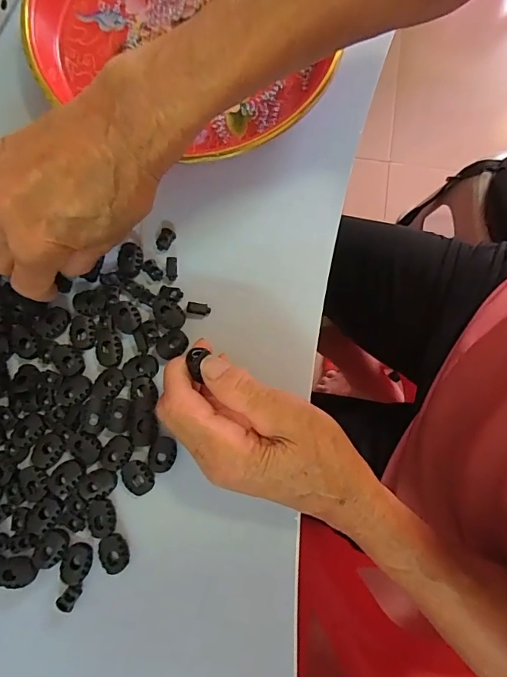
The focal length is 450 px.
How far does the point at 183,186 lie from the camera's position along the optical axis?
1.053ft

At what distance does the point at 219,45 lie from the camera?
0.206 m

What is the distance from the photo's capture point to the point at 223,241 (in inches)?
12.35

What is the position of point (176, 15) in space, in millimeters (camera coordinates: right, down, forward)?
(-57, -239, 330)

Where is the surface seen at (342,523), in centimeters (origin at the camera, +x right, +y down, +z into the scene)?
(4.9, 10.2, 24.7)

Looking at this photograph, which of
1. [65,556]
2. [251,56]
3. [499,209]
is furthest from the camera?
[499,209]

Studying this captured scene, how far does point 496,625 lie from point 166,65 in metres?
0.345

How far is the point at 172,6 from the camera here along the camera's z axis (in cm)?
32.9

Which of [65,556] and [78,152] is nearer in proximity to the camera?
[78,152]

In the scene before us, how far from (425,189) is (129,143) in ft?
3.608

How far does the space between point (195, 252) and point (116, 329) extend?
0.245 ft

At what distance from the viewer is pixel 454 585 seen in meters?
0.255

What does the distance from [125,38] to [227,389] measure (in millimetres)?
277

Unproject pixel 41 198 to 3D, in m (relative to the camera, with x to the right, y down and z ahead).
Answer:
(-0.101, -0.067, 0.212)

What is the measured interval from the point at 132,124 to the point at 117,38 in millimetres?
174

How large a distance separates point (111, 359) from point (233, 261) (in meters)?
0.106

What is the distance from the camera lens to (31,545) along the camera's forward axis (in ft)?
0.873

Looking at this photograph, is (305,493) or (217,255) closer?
(305,493)

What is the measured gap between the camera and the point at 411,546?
0.820 feet

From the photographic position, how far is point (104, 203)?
0.222 m

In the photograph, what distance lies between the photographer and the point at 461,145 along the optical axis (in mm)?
1069

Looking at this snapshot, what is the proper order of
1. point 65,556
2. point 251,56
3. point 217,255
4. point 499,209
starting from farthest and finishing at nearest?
point 499,209 → point 217,255 → point 65,556 → point 251,56

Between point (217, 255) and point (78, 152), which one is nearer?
point (78, 152)
